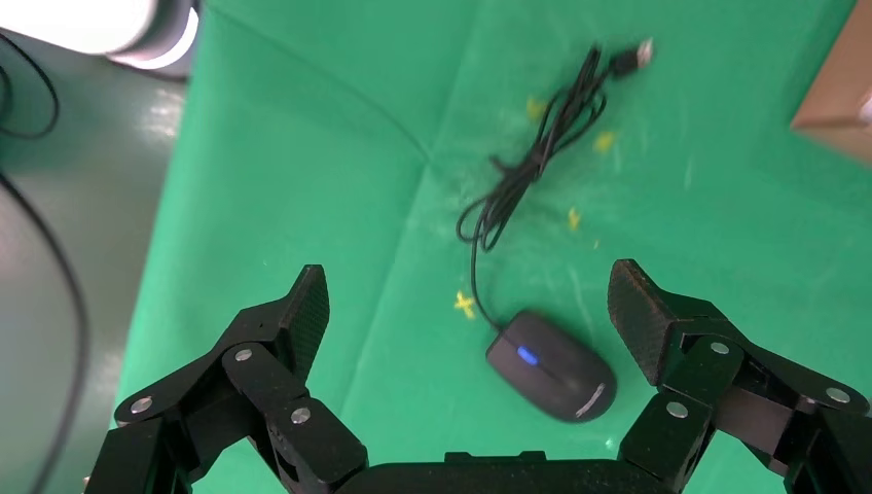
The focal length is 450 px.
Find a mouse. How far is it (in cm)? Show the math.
Location: (552, 365)
Endpoints: (500, 331), (606, 410)
Apparent size = √((606 − 500)² + (410 − 331)²) = 132 px
Real size ≈ 10.1 cm
Distance from the camera = focal length × real size / apparent size = 450 × 10.1 / 132 = 34.4 cm
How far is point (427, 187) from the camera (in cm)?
29.4
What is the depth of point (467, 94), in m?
0.28
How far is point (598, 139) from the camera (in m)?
0.30
